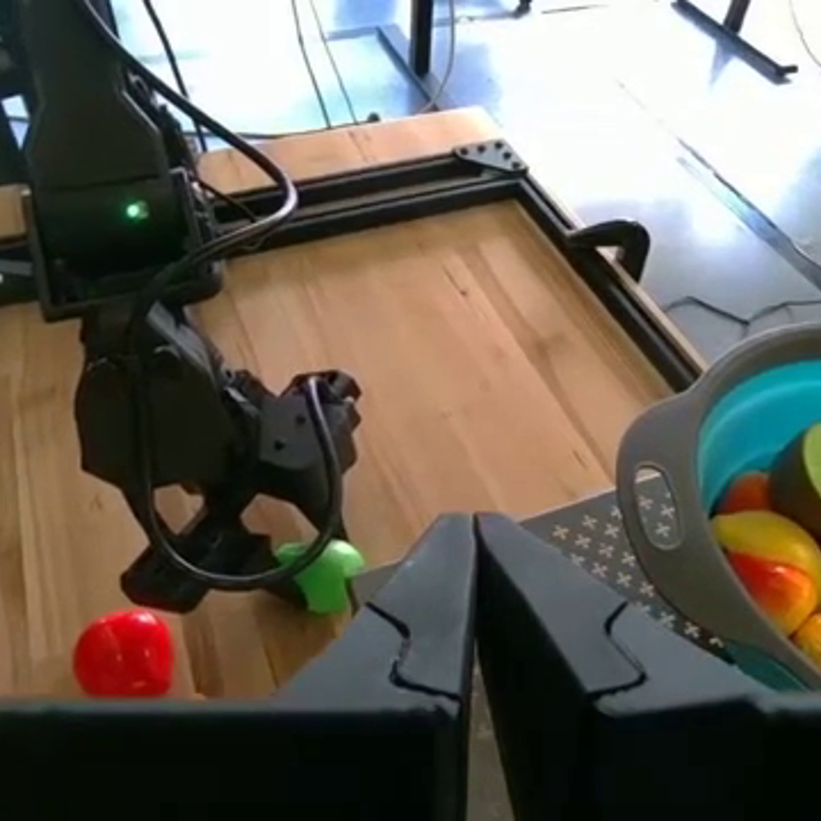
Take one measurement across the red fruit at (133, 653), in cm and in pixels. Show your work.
Real size ≈ 5.4 cm
Edge pixels: (74, 653), (172, 653)
Size in the image = 172 − 74 = 98 px
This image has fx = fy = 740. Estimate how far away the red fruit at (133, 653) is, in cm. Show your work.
Distance from the camera = focal length × real size ÷ size in the image = 740 × 5.4 ÷ 98 = 40.8 cm
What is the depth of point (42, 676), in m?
0.429
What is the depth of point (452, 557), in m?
0.086
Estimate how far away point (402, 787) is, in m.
0.034
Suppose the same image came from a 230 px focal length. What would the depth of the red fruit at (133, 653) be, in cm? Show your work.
Distance from the camera = focal length × real size ÷ size in the image = 230 × 5.4 ÷ 98 = 12.7 cm
